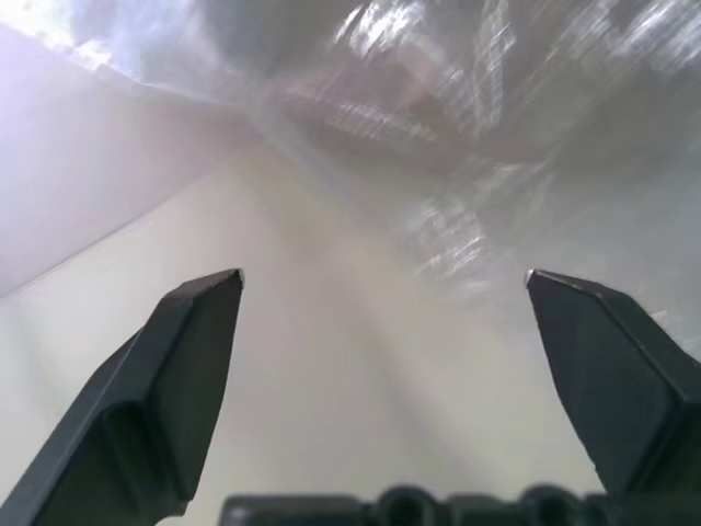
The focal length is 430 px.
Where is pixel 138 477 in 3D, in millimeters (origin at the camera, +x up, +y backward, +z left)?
(-32, -64, 31)

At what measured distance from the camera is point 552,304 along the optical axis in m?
0.09

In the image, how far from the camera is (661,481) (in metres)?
0.06

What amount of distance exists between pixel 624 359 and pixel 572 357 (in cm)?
1.6

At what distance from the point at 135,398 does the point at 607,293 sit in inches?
3.22

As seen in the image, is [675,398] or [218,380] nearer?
[675,398]

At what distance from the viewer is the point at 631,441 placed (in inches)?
2.64

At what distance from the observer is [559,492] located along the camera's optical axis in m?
0.06

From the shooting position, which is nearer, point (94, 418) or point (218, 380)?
point (94, 418)

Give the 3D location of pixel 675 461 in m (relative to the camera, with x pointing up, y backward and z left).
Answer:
(-0.028, -0.061, -0.046)

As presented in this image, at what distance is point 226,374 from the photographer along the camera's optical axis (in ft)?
0.30

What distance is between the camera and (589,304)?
80 mm

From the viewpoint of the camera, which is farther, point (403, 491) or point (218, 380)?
point (218, 380)

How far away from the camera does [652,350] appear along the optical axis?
66 mm

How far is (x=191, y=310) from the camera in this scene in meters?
0.07

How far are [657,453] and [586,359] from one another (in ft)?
0.07

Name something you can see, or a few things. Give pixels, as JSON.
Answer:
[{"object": "bag", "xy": [438, 122]}]
